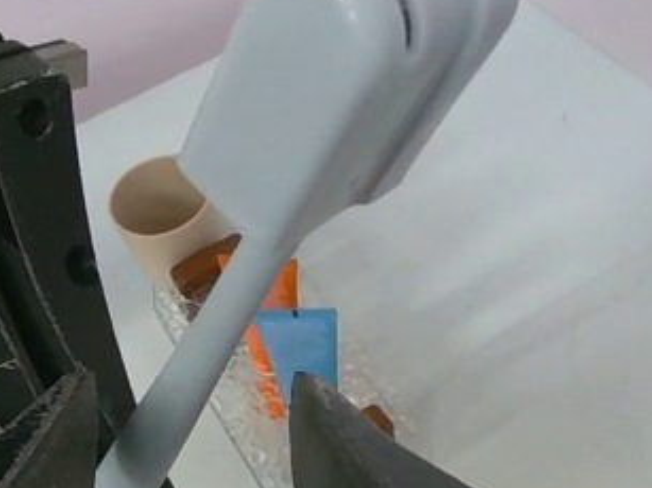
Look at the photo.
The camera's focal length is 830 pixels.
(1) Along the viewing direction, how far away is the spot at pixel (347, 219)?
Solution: 0.706 m
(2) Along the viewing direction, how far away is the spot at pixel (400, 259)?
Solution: 0.674 m
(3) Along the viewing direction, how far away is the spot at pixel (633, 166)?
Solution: 0.705 m
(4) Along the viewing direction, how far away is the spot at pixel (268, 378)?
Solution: 0.527 m
